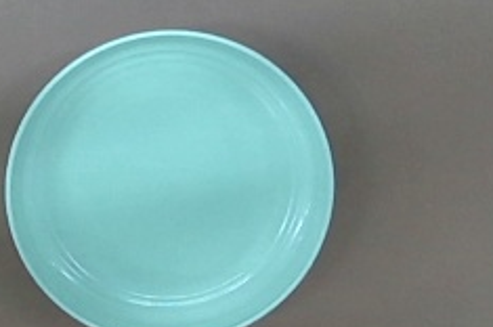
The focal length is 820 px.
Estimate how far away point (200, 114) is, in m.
0.50
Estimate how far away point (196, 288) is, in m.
0.53
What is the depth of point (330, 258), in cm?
53.3
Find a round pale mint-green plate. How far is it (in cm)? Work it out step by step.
Position in the image: (168, 187)
Opposite edges: (7, 188), (332, 188)
Size in the image = 332 - 7 = 325 px
Actual size ≈ 19.6 cm
Depth = focal length * actual size / size in the image = 820 * 19.6 / 325 = 49.5 cm
